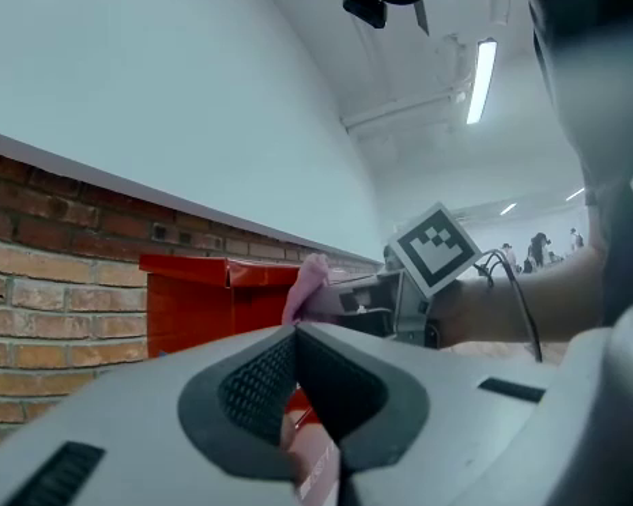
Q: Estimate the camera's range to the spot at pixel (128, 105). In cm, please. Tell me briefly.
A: The range from the camera to the spot at pixel (128, 105) is 23.4 centimetres.
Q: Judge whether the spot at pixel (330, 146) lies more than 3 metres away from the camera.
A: no
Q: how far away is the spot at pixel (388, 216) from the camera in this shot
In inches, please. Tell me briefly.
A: In this image, the depth of the spot at pixel (388, 216) is roughly 128.5 inches.
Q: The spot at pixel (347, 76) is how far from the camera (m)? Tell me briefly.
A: Measured from the camera, the spot at pixel (347, 76) is 1.566 metres away.
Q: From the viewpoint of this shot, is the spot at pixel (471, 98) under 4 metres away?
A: yes
